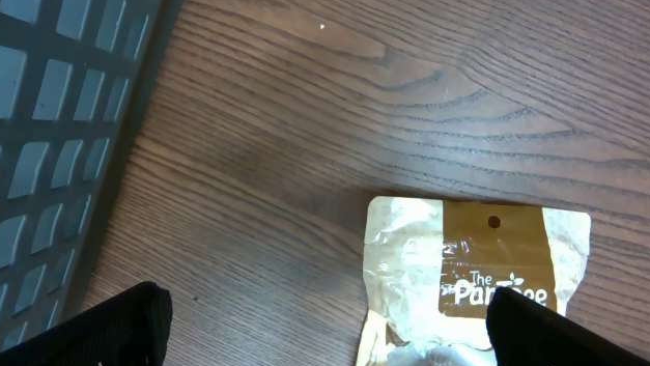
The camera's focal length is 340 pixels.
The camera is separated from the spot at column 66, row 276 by eight inches.
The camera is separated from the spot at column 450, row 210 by eight inches.
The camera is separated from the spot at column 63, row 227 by seven inches.
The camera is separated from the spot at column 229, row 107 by nine inches.
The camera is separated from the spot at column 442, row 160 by nine inches.
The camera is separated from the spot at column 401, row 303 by eight inches.
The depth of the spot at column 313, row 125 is nine inches.
